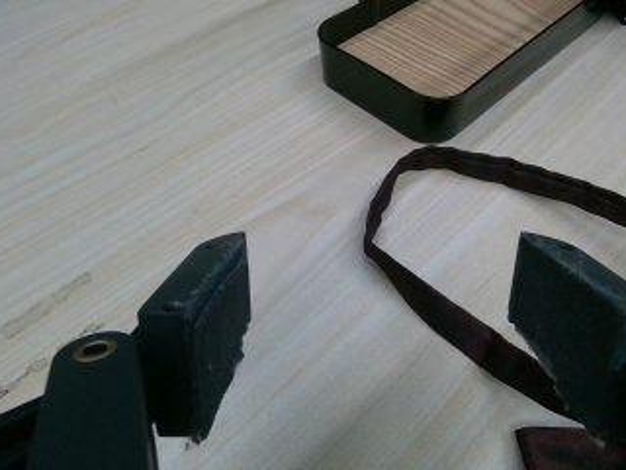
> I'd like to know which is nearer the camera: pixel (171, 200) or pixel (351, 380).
pixel (351, 380)
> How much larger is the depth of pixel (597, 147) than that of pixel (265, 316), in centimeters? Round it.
approximately 4 cm
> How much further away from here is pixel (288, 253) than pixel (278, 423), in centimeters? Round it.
approximately 4 cm
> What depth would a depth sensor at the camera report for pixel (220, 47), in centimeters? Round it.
approximately 29 cm
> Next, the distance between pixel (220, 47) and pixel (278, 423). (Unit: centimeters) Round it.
approximately 24 cm
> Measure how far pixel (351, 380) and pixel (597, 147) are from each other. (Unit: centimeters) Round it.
approximately 18 cm
